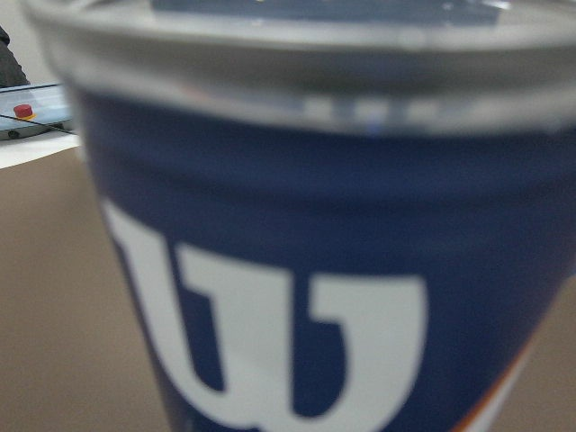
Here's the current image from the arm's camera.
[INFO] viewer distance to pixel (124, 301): 294 mm
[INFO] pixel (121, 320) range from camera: 280 mm
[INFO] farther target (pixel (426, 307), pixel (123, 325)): Pixel (123, 325)
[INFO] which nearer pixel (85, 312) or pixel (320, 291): Pixel (320, 291)
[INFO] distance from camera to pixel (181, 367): 179 mm
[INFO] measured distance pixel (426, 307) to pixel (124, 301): 216 mm
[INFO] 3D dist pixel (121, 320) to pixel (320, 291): 182 mm
